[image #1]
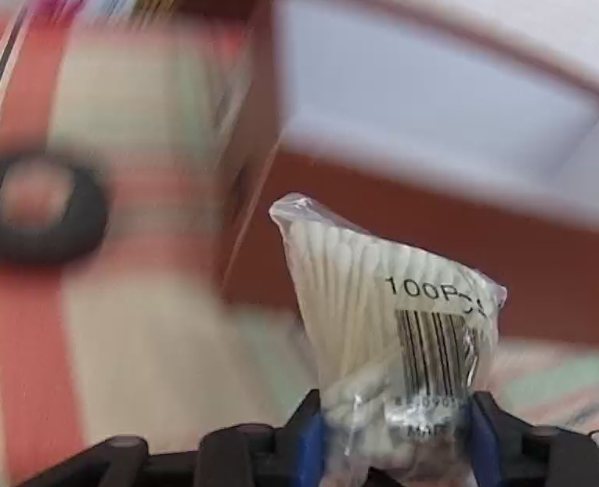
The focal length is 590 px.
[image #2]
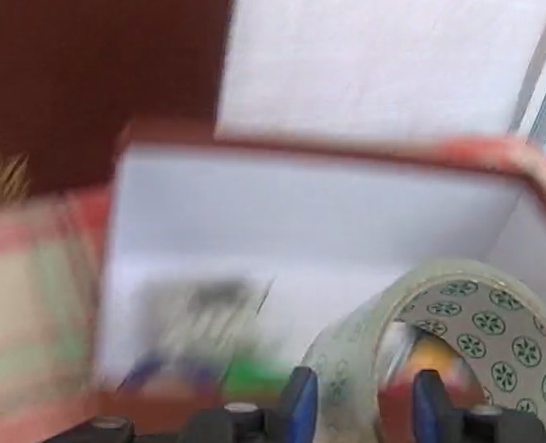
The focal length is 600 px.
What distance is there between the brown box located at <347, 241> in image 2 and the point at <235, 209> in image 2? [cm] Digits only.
8.4
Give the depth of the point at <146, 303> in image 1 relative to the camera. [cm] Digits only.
24.8
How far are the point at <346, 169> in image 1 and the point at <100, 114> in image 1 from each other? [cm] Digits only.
18.7
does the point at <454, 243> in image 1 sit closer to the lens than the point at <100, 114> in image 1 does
Yes
